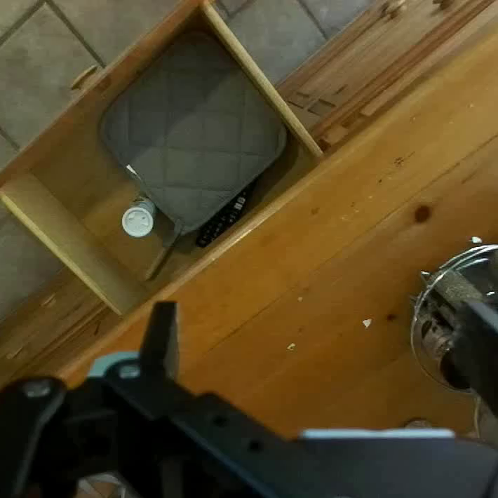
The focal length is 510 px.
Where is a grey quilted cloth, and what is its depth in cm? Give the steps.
Location: (192, 128)
Edges: (144, 74), (242, 188)
Size in the image = √((242 − 144)² + (188 − 74)²) = 150 px
True size ≈ 20.2 cm
Depth = focal length × true size / size in the image = 510 × 20.2 / 150 = 68.7 cm
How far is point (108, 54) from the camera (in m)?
1.25
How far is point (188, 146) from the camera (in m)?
0.71
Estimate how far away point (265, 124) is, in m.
0.70
